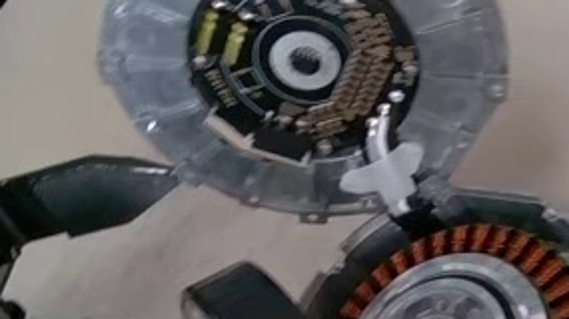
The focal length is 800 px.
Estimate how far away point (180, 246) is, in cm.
30.2
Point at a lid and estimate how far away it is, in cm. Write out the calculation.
Position in the image: (304, 46)
Edges: (108, 7), (504, 72)
Apparent size = sqrt((504 - 108)^2 + (72 - 7)^2) = 401 px
Real size: about 8.2 cm
Distance = focal length * real size / apparent size = 800 * 8.2 / 401 = 16.4 cm
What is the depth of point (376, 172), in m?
0.185
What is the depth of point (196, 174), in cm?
18.5
